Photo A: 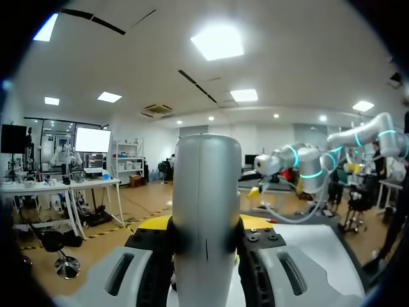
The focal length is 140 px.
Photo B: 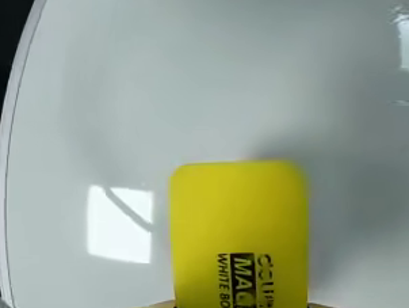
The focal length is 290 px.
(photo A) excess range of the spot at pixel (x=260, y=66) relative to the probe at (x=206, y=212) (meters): 1.75
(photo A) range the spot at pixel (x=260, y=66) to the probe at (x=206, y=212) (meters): 2.56
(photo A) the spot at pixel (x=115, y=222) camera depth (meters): 1.64
